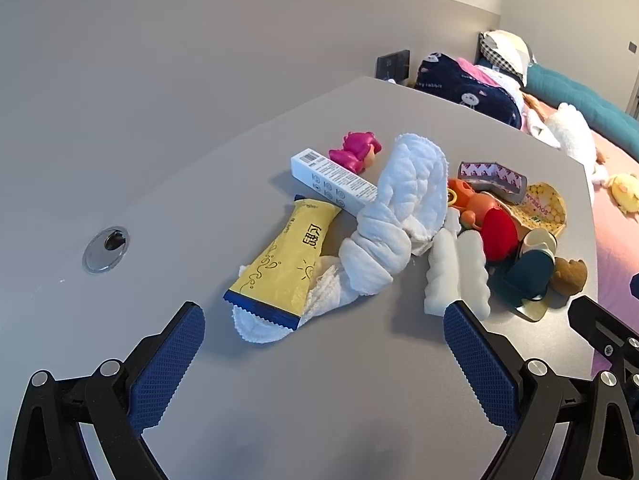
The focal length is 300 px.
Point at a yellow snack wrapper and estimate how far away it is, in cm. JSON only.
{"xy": [272, 288], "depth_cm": 17.4}
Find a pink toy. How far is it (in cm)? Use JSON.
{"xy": [360, 146], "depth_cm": 31.0}
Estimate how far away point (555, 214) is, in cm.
24.6
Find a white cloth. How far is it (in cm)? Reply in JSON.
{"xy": [396, 226], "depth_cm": 21.2}
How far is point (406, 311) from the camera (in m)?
0.213
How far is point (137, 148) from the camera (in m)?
0.266
